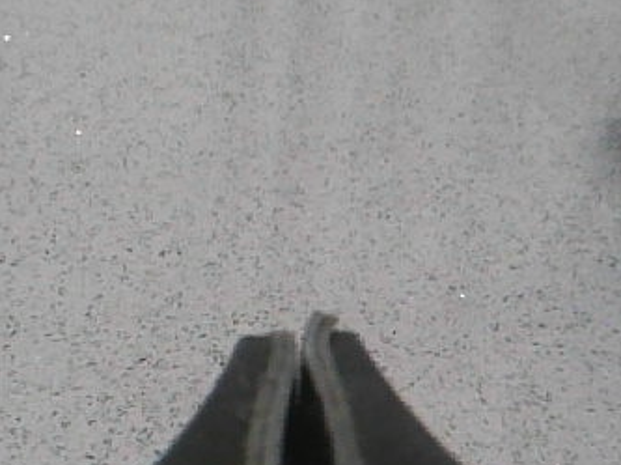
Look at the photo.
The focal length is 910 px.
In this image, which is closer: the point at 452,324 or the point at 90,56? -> the point at 452,324
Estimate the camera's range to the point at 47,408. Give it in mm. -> 323 mm
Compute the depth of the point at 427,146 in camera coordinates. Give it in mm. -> 463 mm
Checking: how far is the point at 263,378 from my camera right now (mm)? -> 106 mm
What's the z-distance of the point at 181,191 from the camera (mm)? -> 419 mm
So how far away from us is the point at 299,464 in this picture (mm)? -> 109 mm
